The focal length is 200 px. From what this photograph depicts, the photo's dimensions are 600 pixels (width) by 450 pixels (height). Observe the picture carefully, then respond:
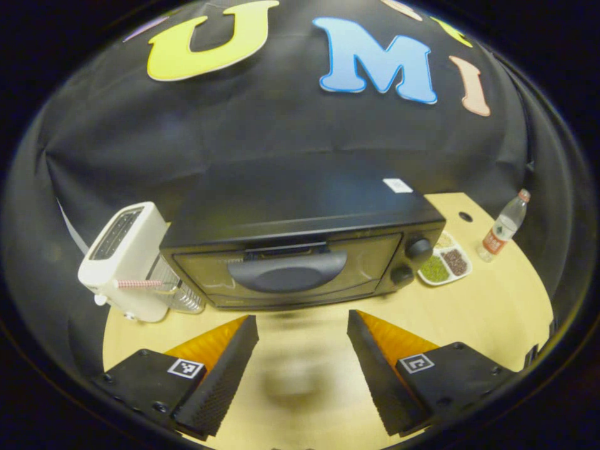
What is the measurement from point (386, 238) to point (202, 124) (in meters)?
0.486

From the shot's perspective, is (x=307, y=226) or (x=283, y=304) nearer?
(x=307, y=226)

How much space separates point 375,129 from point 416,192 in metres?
0.356

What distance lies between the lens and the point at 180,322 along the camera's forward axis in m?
0.273

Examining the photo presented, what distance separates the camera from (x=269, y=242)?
0.570 feet

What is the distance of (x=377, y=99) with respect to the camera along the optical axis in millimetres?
404

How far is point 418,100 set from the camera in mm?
398

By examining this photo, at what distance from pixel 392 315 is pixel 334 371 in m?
0.136

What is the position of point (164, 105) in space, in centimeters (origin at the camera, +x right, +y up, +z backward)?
(-33.5, 34.3, -32.1)

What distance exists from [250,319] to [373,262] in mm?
151

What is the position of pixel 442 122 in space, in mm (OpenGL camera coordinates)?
(472, 389, -446)

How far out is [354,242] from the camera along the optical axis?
0.185 metres

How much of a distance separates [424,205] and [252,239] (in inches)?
7.60

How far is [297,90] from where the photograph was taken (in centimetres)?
37.8

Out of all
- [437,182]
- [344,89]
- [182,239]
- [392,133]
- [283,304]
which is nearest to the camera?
[182,239]

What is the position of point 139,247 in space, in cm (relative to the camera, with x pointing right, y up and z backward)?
(-27.8, -4.2, -26.3)

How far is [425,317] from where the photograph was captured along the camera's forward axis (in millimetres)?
252

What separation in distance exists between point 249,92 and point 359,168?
1.107 feet

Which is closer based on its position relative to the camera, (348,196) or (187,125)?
(348,196)

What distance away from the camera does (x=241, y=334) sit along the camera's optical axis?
0.112 metres

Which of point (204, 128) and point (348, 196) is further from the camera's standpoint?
point (204, 128)

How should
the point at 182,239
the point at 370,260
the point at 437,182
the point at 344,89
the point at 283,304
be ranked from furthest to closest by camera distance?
the point at 437,182 → the point at 344,89 → the point at 283,304 → the point at 370,260 → the point at 182,239

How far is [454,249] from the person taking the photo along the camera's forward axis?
0.349 meters
